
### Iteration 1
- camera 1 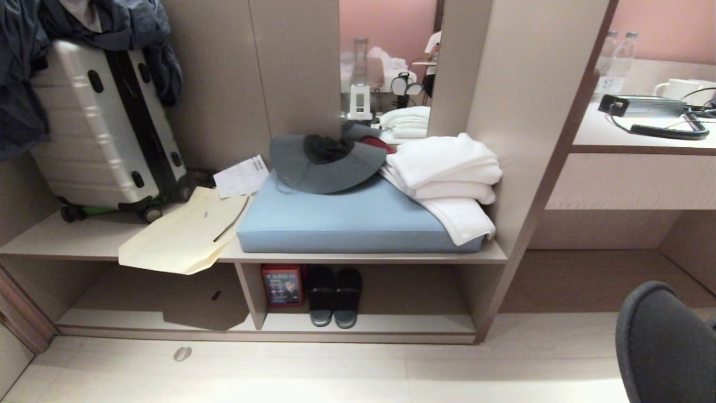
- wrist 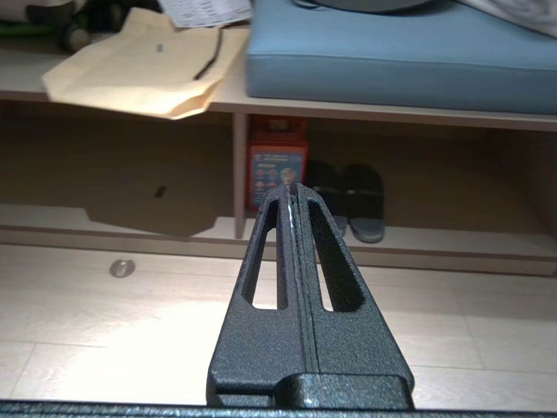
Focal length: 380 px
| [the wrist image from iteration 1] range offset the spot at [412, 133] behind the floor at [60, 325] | 18.9 inches |
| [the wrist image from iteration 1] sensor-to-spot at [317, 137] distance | 47.8 inches |

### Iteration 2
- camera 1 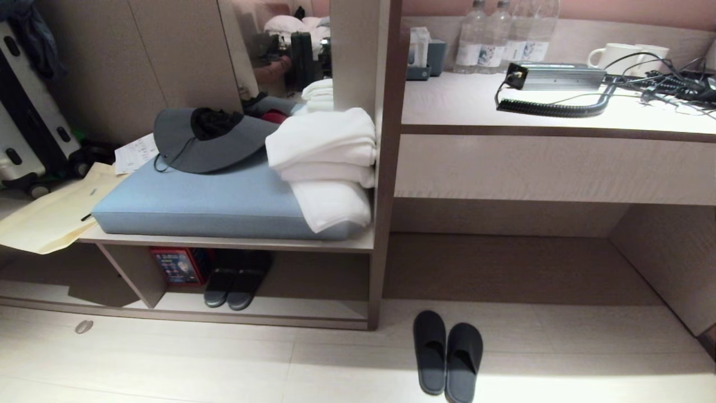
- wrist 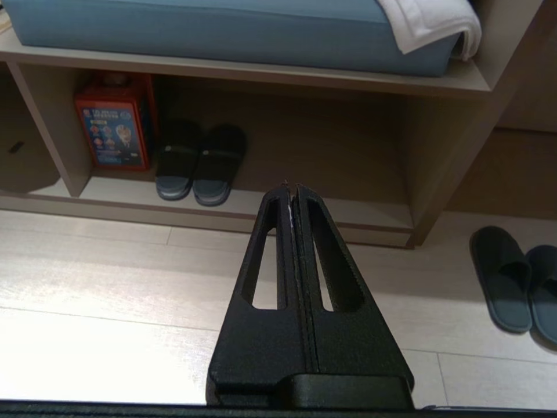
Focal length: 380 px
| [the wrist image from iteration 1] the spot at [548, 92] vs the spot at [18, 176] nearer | the spot at [548, 92] |
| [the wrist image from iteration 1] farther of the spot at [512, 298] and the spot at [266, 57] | the spot at [512, 298] |
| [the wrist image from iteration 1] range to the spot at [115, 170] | 40.6 inches |
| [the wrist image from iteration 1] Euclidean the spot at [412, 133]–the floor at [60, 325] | 44.7 inches |
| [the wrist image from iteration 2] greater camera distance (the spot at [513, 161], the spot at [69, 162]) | the spot at [513, 161] |
